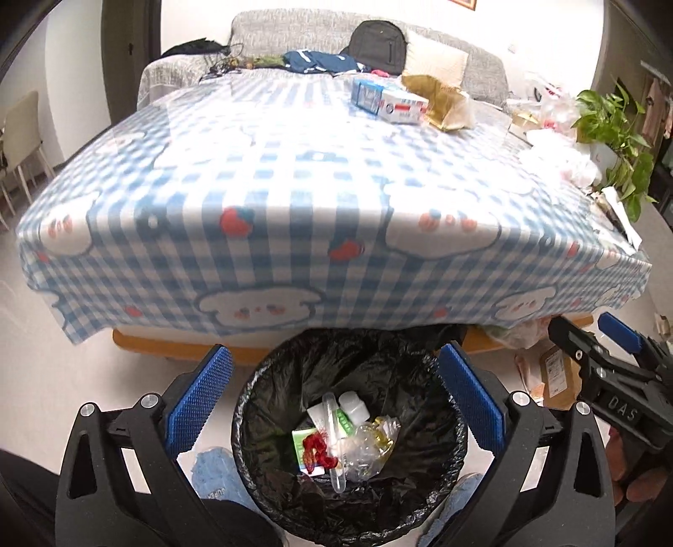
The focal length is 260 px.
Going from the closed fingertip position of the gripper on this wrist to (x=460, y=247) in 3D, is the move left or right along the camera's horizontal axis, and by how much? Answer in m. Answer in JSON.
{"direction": "right", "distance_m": 0.103}

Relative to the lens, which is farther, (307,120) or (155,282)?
(307,120)

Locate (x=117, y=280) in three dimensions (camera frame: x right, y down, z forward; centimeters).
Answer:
(-21.4, 0.4, 18.9)

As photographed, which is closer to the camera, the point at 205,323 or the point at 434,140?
the point at 205,323

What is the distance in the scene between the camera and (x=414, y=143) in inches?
10.28

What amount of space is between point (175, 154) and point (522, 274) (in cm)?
38.3

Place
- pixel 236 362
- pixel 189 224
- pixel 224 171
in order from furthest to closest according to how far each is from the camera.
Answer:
pixel 236 362, pixel 224 171, pixel 189 224

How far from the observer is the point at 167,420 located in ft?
0.19

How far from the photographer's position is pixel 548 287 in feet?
0.84

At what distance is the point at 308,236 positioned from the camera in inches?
6.86

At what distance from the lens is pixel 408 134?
28.1 centimetres

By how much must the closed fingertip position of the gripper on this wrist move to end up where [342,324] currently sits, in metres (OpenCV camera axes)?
(0.010, 0.018, 0.154)

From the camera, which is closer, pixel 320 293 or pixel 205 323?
pixel 320 293

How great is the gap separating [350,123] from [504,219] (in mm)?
210

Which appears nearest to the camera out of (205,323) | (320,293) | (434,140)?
(320,293)

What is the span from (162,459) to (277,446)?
14.72 inches

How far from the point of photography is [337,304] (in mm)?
248

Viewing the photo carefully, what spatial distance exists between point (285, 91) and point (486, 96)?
1730 millimetres

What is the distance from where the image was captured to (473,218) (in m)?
0.18

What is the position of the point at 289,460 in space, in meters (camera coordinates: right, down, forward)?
(-0.077, 0.318, 0.362)

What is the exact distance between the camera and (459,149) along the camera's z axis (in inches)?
11.08

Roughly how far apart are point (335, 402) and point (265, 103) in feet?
1.77

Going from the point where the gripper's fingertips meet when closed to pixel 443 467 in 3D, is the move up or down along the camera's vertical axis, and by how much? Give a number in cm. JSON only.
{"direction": "down", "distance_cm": 19.9}

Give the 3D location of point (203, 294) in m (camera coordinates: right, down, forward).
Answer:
(-0.120, 0.017, 0.216)

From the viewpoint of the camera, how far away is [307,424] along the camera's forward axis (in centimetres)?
44.7

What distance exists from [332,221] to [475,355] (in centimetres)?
63.0

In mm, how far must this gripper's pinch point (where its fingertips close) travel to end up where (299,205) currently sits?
88
